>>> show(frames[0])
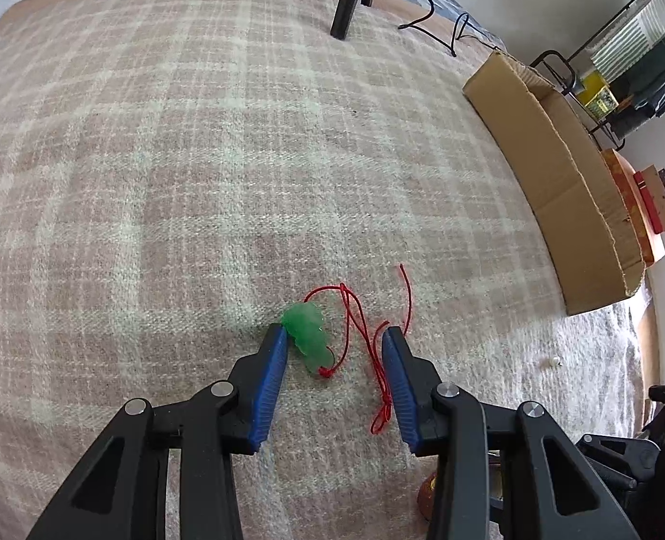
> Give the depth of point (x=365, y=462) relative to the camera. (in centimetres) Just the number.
11
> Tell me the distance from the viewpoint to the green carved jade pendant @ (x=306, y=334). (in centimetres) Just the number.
12
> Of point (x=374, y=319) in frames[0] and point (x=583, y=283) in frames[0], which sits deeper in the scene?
point (x=583, y=283) in frames[0]
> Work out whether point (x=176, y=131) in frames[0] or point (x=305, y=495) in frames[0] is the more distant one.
point (x=176, y=131) in frames[0]
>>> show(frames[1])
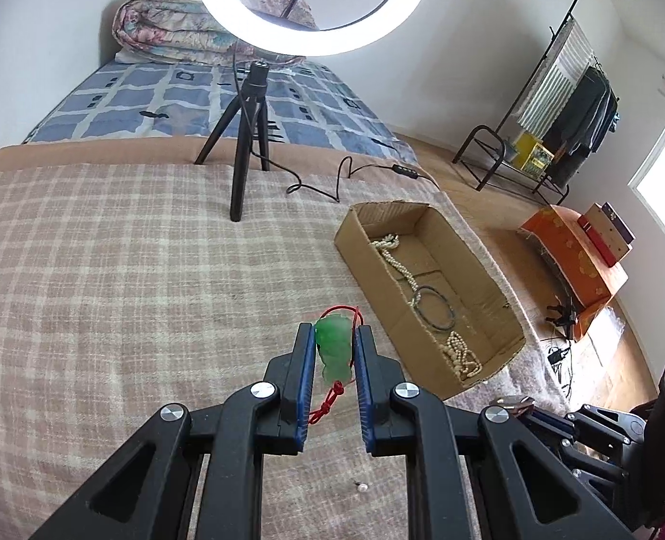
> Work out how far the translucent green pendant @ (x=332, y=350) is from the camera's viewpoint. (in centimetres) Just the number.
12
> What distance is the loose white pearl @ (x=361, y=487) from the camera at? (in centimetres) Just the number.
21
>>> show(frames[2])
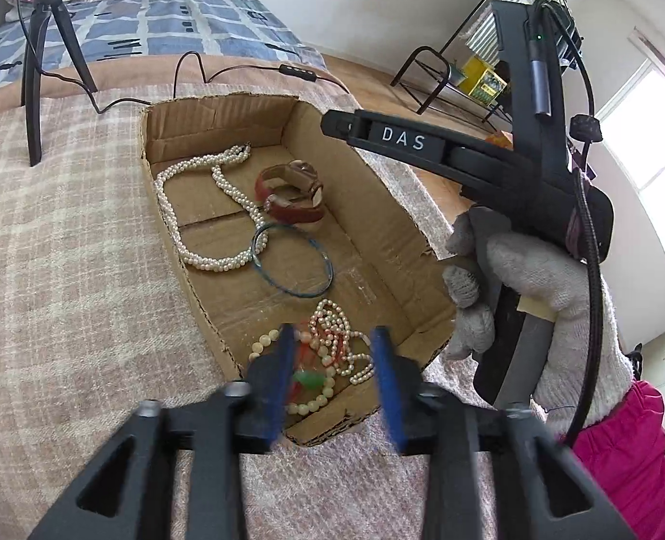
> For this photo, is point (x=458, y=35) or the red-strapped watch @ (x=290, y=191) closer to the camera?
red-strapped watch @ (x=290, y=191)
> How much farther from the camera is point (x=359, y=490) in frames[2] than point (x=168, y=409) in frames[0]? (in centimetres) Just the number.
10
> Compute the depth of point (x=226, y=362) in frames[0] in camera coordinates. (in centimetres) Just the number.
11
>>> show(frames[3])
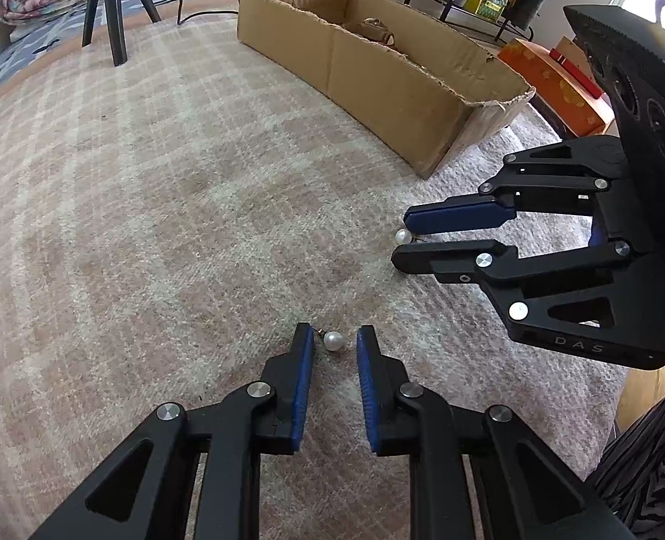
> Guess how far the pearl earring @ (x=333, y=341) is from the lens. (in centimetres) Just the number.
12
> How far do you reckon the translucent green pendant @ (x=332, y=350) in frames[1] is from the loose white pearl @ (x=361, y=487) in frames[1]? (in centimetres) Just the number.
19
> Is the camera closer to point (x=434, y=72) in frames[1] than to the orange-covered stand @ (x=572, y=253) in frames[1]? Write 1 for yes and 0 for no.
0
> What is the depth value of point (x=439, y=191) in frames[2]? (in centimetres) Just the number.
115
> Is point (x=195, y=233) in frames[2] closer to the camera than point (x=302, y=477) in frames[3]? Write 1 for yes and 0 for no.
0
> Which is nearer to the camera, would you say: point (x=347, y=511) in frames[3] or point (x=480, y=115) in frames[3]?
point (x=347, y=511) in frames[3]
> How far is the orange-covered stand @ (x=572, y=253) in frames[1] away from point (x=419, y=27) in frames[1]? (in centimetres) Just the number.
156
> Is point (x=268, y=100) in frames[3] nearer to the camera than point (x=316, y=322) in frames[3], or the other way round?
point (x=316, y=322) in frames[3]
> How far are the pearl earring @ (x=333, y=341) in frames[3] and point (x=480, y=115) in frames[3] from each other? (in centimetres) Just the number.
15
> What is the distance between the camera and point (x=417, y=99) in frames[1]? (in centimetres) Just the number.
167
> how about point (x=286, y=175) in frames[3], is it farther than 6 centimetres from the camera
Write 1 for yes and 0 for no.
1
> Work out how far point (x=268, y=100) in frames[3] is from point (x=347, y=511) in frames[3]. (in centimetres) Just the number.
25
